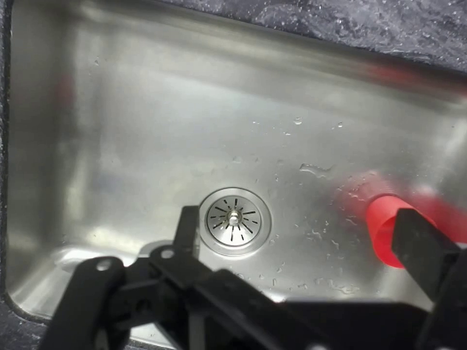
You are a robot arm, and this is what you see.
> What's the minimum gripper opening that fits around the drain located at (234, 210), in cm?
Roughly 9.8 centimeters.
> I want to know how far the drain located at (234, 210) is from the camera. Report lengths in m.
0.529 meters from the camera.
